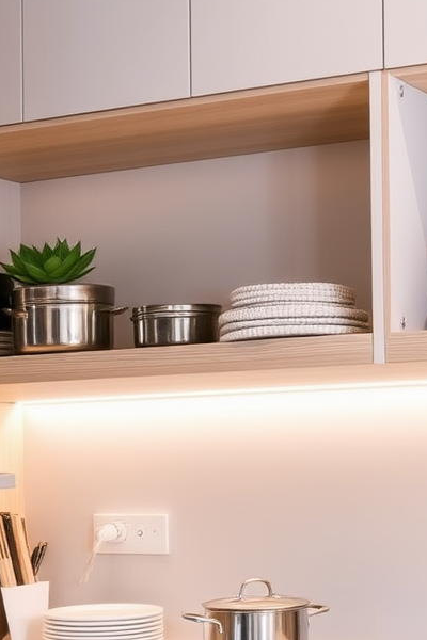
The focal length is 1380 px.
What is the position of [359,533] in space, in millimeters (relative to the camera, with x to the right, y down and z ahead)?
(274, 401, 2571)

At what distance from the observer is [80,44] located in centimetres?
251

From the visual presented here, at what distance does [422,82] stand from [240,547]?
968 millimetres

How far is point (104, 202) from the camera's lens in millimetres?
2902

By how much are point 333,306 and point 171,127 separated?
48 centimetres

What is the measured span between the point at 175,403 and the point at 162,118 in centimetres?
60

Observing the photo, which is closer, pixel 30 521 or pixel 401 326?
pixel 401 326

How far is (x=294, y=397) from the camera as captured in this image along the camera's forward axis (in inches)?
105

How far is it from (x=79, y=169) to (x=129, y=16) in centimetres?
49

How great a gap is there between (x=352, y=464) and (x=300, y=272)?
0.38 metres

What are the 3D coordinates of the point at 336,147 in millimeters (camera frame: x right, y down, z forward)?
(233, -321, 2651)

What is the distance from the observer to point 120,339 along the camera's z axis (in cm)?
287

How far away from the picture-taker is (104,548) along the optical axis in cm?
283

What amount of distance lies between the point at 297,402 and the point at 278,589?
0.36 meters

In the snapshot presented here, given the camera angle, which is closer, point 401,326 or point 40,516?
point 401,326

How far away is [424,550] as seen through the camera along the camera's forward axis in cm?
251

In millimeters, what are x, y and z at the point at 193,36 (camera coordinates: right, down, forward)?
(-31, -470, 2398)

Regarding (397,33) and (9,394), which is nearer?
(397,33)

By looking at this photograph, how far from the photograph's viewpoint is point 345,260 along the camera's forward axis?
2.61m

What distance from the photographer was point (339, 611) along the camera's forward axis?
258cm

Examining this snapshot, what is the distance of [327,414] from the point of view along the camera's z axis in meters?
2.63
